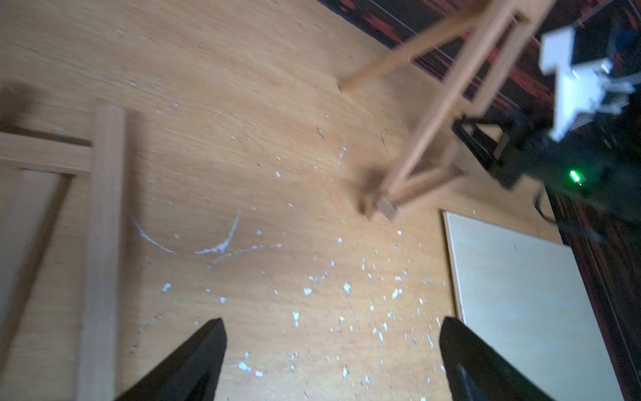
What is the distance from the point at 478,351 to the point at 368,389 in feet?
0.714

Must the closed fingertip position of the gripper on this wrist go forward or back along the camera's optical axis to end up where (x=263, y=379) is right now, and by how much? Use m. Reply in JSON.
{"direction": "forward", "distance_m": 0.108}

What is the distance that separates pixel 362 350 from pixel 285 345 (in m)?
0.091

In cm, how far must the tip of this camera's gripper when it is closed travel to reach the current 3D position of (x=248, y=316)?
14.8

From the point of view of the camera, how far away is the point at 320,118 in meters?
0.333

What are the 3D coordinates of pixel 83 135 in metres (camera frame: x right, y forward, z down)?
(-0.217, 0.199, -0.056)

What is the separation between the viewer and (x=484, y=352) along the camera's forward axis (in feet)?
0.250

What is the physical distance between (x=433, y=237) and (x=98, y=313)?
39.2 cm

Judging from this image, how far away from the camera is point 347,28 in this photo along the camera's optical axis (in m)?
0.443

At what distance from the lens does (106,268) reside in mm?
160

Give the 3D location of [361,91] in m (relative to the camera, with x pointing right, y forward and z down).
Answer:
(0.058, 0.399, -0.186)

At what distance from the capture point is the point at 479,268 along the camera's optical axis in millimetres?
384

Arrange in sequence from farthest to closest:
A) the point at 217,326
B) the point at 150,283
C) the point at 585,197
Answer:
the point at 585,197, the point at 150,283, the point at 217,326

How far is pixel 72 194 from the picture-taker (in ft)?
0.602

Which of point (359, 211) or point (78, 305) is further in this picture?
point (359, 211)

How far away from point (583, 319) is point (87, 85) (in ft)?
2.955

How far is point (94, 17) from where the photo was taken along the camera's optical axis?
23.4cm

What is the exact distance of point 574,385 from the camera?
0.404 meters

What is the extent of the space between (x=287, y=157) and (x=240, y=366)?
0.689 feet

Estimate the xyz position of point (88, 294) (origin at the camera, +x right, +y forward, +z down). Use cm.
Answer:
(-16.3, 15.3, 5.8)

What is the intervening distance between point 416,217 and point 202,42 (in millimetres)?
376

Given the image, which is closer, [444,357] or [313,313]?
[444,357]

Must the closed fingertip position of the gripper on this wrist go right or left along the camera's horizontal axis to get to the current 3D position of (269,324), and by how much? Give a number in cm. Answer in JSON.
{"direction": "left", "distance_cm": 5.8}

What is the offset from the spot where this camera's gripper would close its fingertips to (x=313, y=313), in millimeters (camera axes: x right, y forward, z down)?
(-16, 146, 60)

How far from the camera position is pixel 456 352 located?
0.285ft

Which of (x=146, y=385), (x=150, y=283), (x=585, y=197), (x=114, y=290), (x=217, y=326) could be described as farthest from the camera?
(x=585, y=197)
